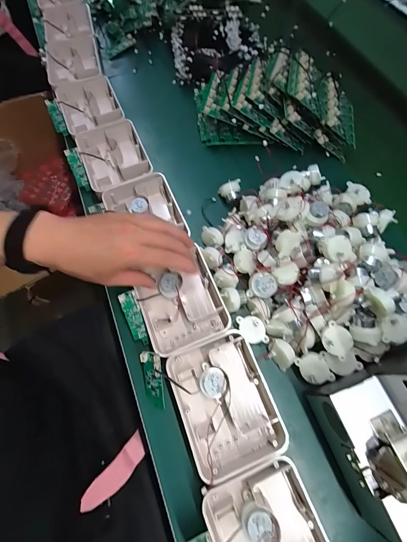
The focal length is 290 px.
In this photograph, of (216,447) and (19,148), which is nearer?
(216,447)

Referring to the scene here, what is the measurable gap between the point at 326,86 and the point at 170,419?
1.842 ft

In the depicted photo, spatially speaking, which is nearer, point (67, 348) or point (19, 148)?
point (67, 348)

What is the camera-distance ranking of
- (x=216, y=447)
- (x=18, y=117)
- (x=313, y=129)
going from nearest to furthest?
(x=216, y=447), (x=313, y=129), (x=18, y=117)

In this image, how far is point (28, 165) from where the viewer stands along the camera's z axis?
0.944 meters

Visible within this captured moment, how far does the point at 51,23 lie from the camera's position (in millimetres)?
580

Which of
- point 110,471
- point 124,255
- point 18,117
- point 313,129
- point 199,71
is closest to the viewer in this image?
point 124,255

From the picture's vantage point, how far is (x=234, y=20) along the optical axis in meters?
0.509

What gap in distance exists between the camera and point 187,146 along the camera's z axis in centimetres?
51.3

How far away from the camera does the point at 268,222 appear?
1.273ft

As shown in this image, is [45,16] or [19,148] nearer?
[45,16]

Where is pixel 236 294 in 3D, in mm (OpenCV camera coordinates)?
(44, 28, 395)

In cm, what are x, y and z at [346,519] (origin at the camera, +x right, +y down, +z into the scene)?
(15.2, 26.2, 35.1)

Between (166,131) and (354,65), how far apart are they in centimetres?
39.3

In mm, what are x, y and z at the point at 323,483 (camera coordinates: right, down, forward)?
(132, 230, 356)

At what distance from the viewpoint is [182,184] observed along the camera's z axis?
0.528 m

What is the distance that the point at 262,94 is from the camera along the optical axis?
44.8 cm

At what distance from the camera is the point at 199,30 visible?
21.30 inches

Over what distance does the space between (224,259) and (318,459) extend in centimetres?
25.7

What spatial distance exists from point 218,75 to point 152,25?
0.272 metres

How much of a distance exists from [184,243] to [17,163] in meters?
0.867

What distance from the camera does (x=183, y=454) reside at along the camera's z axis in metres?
0.358

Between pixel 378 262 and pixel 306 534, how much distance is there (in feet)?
1.055
